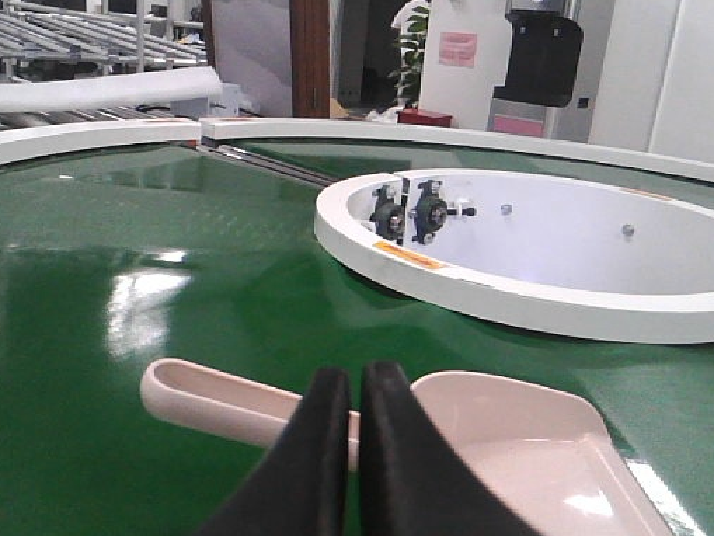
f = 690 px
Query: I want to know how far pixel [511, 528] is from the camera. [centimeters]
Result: 7.3 centimeters.
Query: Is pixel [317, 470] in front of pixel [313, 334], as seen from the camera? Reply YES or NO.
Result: YES.
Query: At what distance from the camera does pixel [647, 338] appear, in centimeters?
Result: 62.6 centimeters.
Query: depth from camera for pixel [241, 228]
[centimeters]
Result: 85.4 centimeters.
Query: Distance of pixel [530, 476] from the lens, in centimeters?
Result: 42.3 centimeters.
